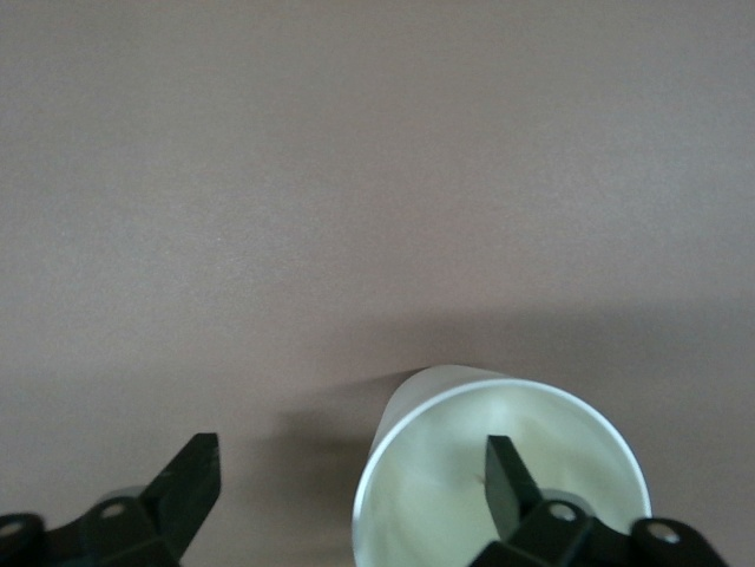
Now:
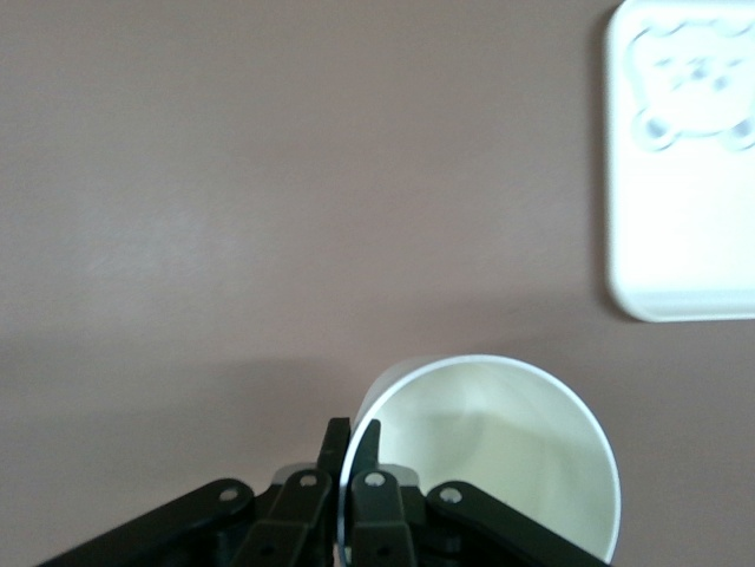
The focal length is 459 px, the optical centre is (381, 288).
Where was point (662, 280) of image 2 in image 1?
out of view
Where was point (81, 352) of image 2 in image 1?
[145, 161]
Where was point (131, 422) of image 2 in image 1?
[221, 265]
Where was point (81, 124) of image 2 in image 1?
out of view
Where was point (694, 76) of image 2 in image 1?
out of view
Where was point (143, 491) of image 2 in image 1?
[241, 373]
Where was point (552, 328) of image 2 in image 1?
out of view
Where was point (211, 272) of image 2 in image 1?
[335, 34]
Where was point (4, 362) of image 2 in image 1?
[32, 179]
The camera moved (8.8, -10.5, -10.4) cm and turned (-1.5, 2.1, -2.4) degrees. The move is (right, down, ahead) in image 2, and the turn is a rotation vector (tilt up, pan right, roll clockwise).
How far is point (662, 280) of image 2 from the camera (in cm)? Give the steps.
Match in image 1: out of view, so can't triangulate
Depth ≈ 31.2 cm
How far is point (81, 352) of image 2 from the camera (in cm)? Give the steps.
Match in image 1: (145, 161)
Lens distortion: small
Corrected for the turn = (145, 161) rotated by (1.5, -2.1, 2.4) degrees = (127, 135)
Shift in y = 135 − 352 = -217 px
Pixels from centre = 135 − 288 = -153 px
Depth = (focal length × move down − pixels from centre × move ahead) ÷ shift = (459 × (-10.5) − (-153) × (-10.4)) ÷ (-217) = (-4819.5 − 1591.2) ÷ (-217) = -6410.7 ÷ (-217) = 29.5 cm
